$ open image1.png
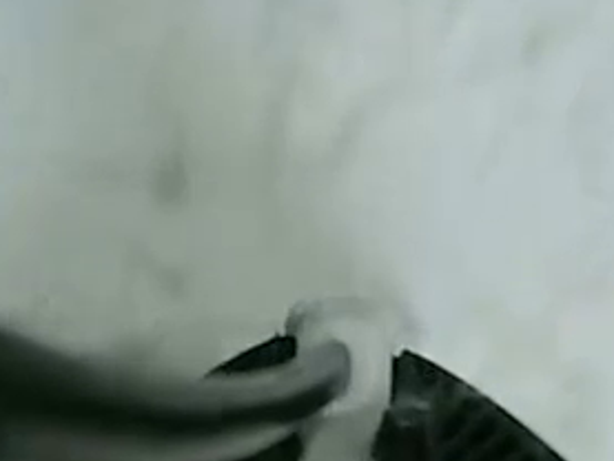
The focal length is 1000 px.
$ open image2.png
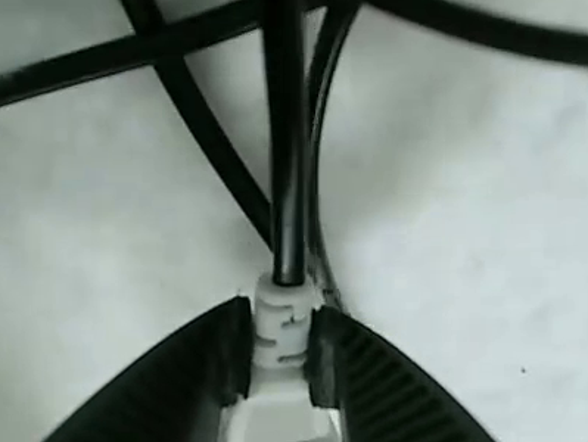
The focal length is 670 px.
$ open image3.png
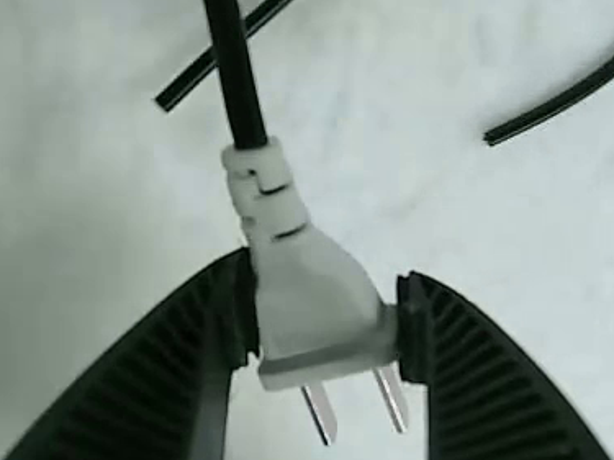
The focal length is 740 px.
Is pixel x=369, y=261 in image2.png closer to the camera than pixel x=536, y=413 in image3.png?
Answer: nope
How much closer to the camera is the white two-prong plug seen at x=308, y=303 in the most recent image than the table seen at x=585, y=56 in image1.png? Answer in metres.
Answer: 0.079 metres
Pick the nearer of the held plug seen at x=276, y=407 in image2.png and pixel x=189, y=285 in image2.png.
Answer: the held plug seen at x=276, y=407 in image2.png
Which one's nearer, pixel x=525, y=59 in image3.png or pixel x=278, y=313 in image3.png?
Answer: pixel x=278, y=313 in image3.png
